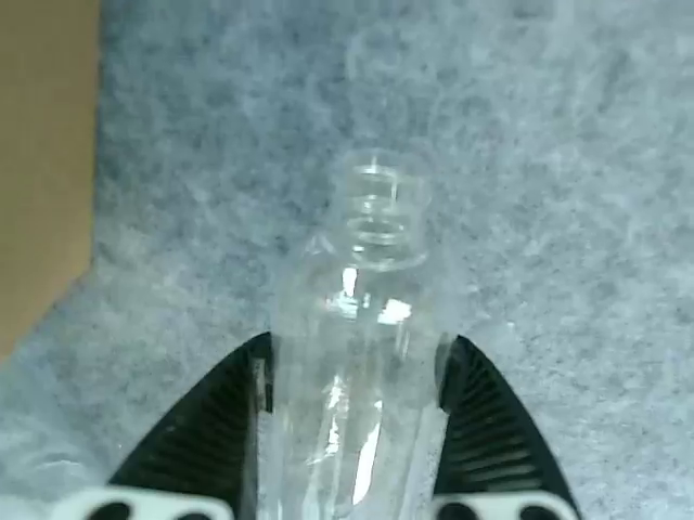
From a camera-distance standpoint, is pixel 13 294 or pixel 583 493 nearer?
pixel 13 294

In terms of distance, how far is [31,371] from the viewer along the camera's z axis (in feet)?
0.50

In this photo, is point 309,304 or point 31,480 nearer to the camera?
point 309,304

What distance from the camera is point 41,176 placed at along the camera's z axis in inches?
3.59

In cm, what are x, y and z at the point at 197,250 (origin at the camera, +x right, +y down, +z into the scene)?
(-4.2, -0.3, 12.6)

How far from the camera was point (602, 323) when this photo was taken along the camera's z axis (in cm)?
12.8

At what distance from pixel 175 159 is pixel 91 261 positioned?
0.131 feet

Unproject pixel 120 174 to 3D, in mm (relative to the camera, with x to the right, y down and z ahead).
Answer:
(-57, -20, 117)

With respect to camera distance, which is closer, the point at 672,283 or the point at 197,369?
the point at 672,283

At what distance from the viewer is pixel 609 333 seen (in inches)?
5.11

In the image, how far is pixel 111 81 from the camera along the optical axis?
10.6 centimetres

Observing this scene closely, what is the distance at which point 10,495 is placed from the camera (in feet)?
0.63

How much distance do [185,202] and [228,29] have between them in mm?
41

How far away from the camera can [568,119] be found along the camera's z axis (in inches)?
4.05

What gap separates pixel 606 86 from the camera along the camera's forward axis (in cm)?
9.9

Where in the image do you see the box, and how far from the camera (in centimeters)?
(43,161), 9.1 centimeters

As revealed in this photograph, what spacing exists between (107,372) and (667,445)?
0.569 ft

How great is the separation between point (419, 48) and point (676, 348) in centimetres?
10.3
